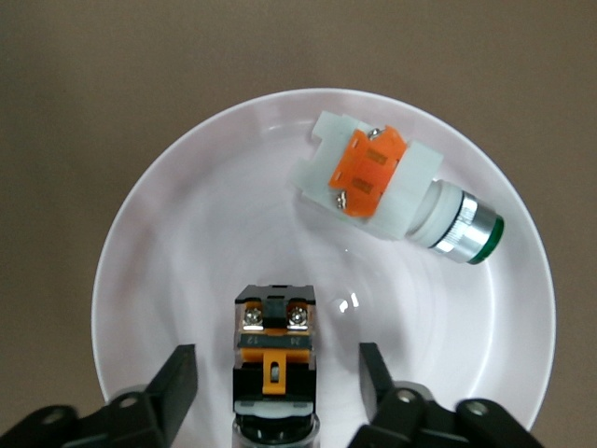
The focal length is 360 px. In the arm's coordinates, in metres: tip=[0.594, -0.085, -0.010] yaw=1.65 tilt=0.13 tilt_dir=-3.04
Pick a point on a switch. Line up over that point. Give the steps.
Switch: pixel (275, 351)
Spot straight below the gripper: (277, 356)
Gap right in the picture ≈ 0.002 m
Gap up in the picture ≈ 0.015 m
Picture right, in the arm's axes = (cos(yaw), sin(yaw)) = (cos(1.65), sin(1.65)) = (-0.079, 0.997)
Picture up, in the arm's axes = (-sin(yaw), cos(yaw)) = (-0.997, -0.079)
Move = gap right × picture right + gap up × picture up = 0.002 × (-0.079, 0.997) + 0.015 × (-0.997, -0.079) = (-0.015, 0.001) m
Target = tip + move = (0.594, -0.085) + (-0.015, 0.001) = (0.579, -0.084) m
Distance to move = √((-0.015)² + 0.001²) = 0.015 m
Lined up to begin with (within 0.02 m)? 0.015 < 0.02, so yes
